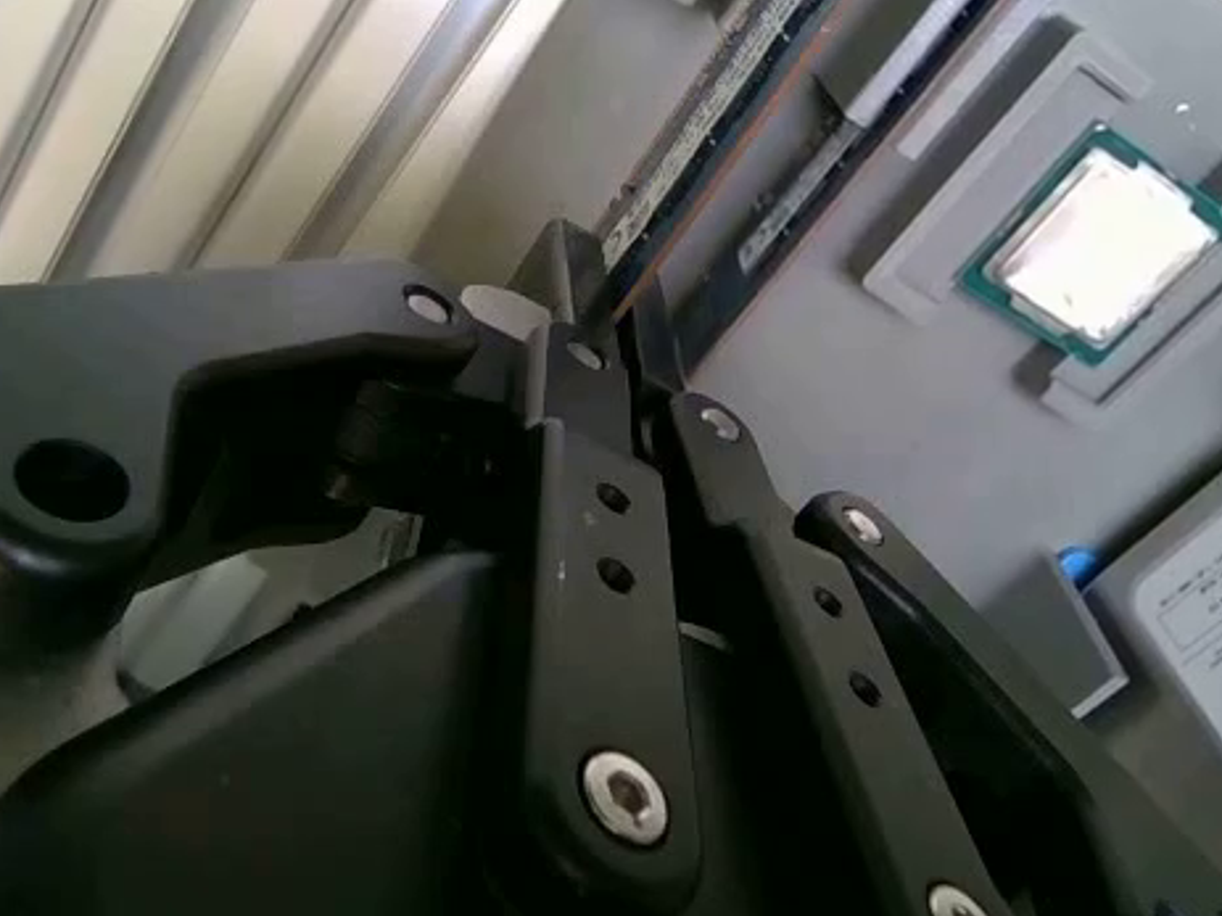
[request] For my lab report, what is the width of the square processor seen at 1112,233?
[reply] Probably around 0.036 m.
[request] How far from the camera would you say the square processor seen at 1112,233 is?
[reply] Depth: 0.189 m.
